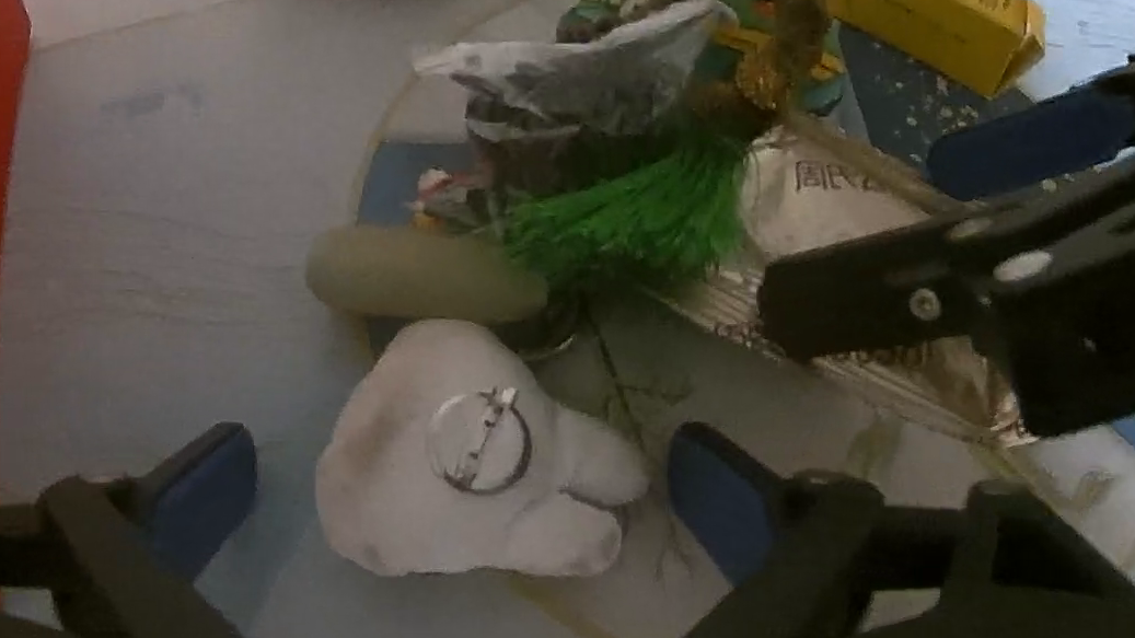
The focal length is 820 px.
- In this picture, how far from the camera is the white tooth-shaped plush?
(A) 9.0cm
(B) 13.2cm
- (B)
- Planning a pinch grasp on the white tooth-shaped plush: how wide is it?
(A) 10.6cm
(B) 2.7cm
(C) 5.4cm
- (C)
